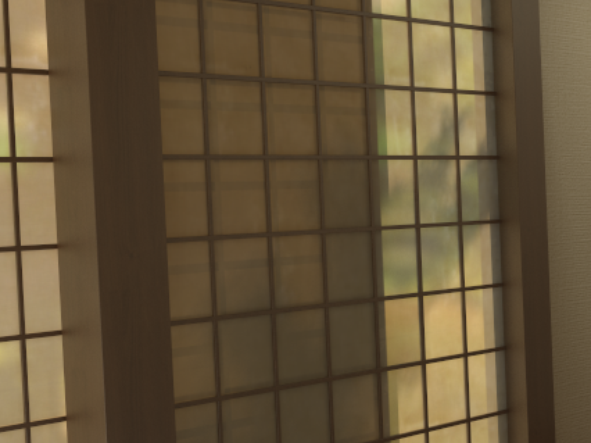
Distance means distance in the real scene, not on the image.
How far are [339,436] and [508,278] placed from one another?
3.60ft

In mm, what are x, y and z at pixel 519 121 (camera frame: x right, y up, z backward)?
(866, 386, -4861)

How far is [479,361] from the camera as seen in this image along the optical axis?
479 centimetres

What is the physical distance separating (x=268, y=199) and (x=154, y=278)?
609 mm

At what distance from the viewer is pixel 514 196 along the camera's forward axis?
4.86 m

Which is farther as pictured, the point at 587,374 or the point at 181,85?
the point at 587,374

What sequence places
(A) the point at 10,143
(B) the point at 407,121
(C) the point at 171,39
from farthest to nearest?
(B) the point at 407,121 → (C) the point at 171,39 → (A) the point at 10,143

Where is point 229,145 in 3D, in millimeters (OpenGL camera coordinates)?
(-209, 240, -3876)

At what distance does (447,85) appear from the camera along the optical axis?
4.69 m

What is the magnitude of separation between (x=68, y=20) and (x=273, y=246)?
1.03m

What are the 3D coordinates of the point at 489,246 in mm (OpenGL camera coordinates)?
(751, -99, -4855)

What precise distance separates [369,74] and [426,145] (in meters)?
0.39

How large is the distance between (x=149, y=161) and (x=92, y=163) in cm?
20

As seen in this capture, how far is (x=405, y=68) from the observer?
14.8 ft

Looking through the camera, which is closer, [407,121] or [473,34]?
[407,121]

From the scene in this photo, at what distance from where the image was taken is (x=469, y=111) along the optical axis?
4788mm

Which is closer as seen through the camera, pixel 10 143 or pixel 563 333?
pixel 10 143

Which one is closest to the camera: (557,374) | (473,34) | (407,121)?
(407,121)

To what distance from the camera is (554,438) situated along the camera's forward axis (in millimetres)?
4977

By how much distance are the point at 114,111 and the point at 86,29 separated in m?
0.24

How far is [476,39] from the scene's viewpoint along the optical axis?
15.9 feet

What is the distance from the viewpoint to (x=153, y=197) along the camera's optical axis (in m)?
3.52

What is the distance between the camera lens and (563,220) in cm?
521
